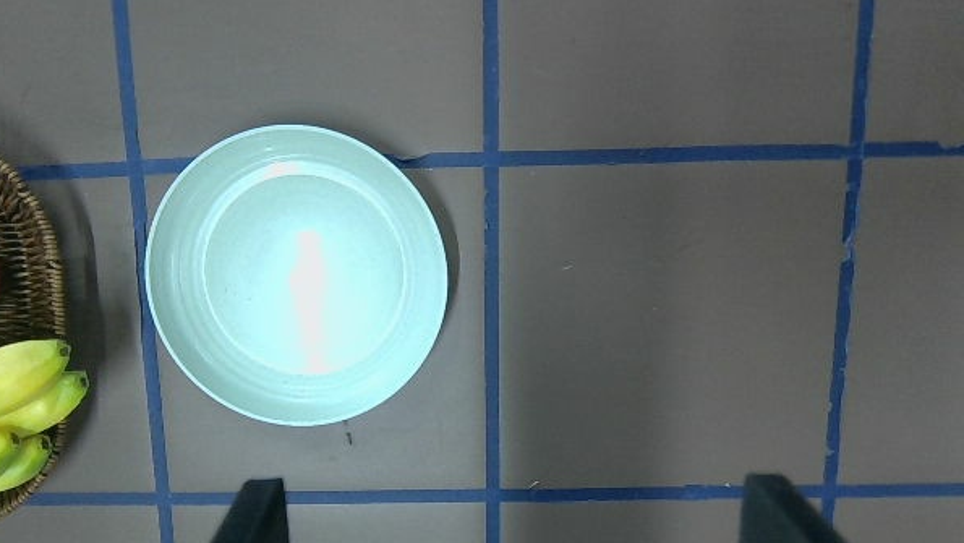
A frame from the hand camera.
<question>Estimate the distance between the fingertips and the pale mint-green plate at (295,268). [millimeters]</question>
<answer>376</answer>
